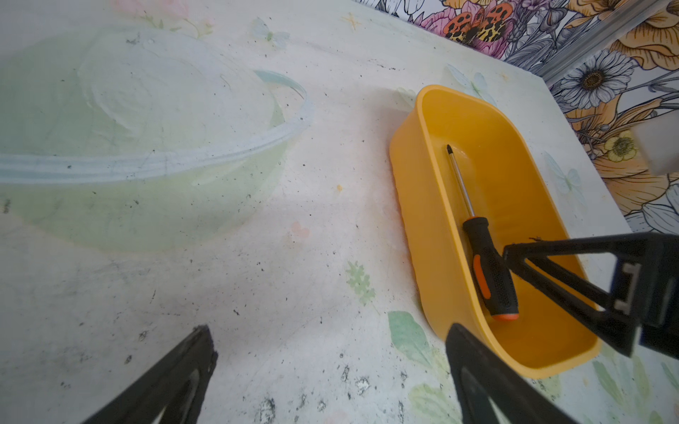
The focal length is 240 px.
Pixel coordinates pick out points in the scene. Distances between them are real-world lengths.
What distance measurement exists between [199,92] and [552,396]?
1.459 ft

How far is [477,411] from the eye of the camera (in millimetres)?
79

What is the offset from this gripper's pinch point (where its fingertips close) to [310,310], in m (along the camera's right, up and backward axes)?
(-0.016, -0.024, -0.088)

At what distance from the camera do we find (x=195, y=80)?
0.710 feet

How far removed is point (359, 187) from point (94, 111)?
0.218m

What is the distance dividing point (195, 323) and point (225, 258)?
41 millimetres

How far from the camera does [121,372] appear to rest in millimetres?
131

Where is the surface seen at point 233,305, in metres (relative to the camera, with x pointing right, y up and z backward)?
(-0.068, -0.064, -0.163)

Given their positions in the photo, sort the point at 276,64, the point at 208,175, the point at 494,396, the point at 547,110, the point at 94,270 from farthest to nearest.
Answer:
the point at 547,110 → the point at 276,64 → the point at 208,175 → the point at 94,270 → the point at 494,396

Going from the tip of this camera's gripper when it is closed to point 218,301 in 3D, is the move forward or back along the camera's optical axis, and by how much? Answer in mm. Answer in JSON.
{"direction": "forward", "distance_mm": 66}

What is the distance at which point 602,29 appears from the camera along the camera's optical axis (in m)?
0.550

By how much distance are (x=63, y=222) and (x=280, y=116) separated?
0.174m

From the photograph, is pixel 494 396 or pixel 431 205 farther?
pixel 431 205

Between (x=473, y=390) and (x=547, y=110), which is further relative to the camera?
(x=547, y=110)

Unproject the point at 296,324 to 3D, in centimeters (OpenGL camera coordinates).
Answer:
(-2.6, -8.2, -17.4)

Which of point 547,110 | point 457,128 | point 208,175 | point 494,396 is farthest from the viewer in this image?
point 547,110

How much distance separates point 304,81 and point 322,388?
273 mm

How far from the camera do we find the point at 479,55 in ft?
1.657

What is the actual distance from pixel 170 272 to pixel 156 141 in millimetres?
96

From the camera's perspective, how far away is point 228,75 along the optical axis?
23.3cm

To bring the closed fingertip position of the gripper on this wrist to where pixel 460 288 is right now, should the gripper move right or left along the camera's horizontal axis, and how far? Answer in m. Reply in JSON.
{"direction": "right", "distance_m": 0.094}

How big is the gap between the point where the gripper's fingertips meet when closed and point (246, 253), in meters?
0.107

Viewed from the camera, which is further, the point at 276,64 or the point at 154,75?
the point at 276,64

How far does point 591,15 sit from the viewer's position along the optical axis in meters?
0.531

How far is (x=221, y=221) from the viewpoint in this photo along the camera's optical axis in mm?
180

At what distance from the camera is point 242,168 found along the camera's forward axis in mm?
202

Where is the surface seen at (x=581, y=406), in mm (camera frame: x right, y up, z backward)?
(266, -200, -254)
